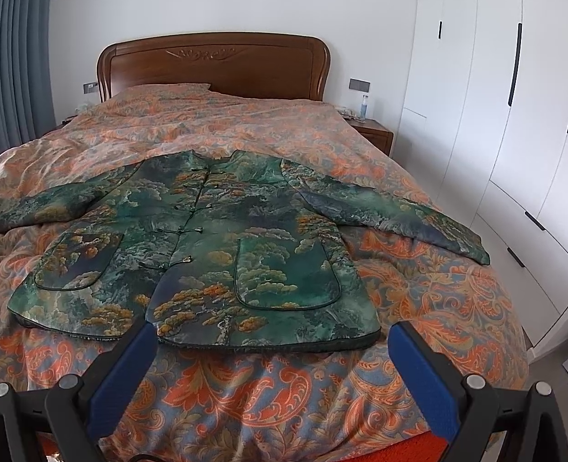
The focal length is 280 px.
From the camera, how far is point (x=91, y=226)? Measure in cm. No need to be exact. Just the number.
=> 43
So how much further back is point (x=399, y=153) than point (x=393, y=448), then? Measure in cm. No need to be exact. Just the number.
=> 176
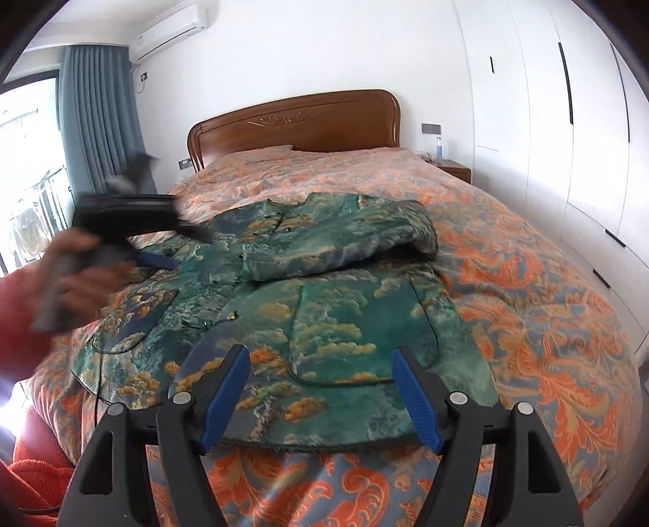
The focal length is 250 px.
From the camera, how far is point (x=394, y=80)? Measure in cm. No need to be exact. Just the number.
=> 133
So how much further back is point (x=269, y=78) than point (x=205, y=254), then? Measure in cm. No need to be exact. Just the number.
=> 102
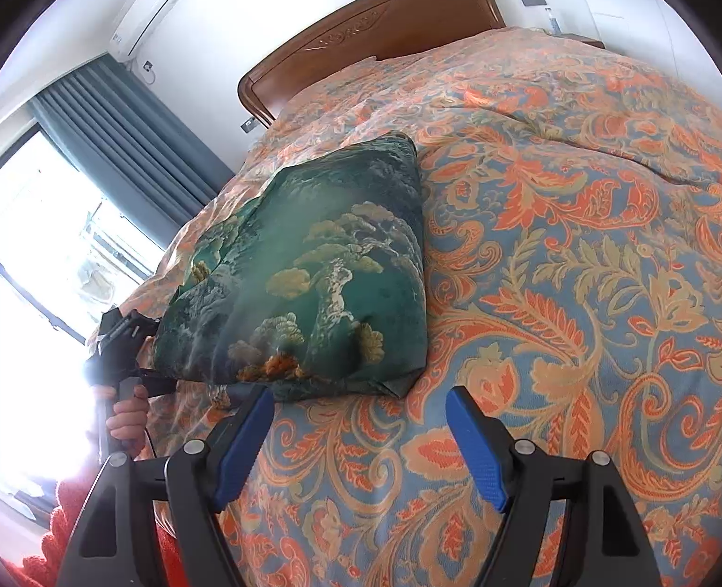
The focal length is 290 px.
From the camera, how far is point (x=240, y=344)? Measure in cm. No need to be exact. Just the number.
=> 21
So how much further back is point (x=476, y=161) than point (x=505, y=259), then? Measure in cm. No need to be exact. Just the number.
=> 9
